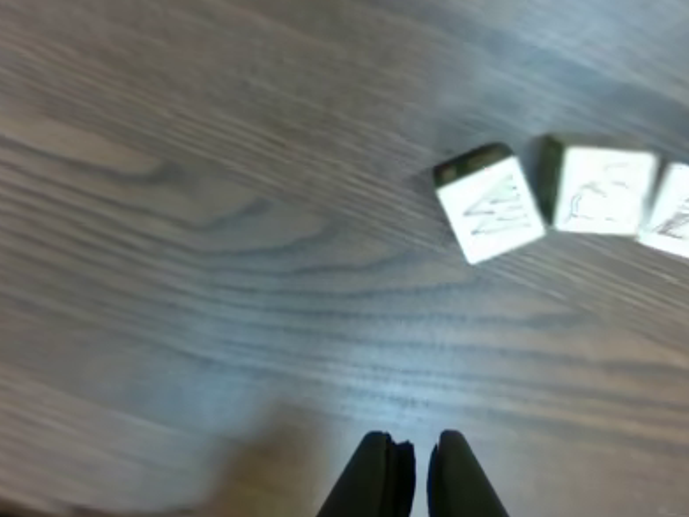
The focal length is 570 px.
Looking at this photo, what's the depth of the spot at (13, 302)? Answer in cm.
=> roughly 25.9 cm
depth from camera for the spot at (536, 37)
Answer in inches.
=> roughly 7.9 in
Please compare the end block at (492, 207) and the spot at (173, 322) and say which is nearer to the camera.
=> the end block at (492, 207)
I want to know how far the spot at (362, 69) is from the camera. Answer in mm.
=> roughly 211 mm
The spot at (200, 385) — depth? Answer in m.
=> roughly 0.264 m
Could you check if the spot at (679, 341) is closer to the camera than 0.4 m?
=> yes
